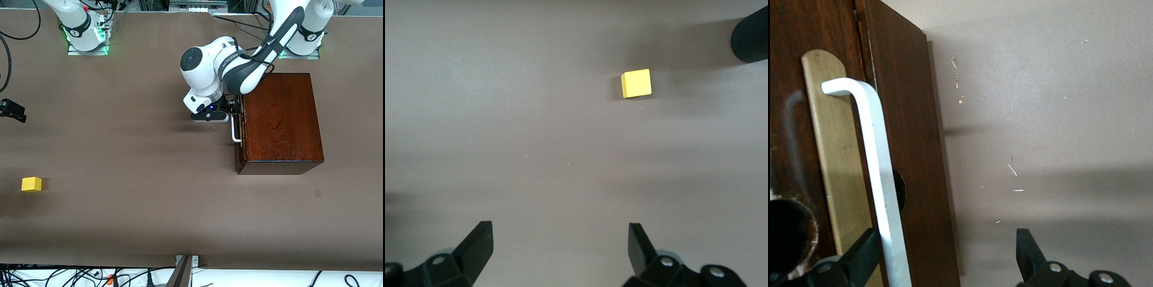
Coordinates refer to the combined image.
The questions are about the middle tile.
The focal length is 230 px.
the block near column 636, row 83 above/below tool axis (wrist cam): up: 14.6 cm
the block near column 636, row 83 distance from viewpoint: 46.0 cm
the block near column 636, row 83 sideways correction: right: 12.9 cm
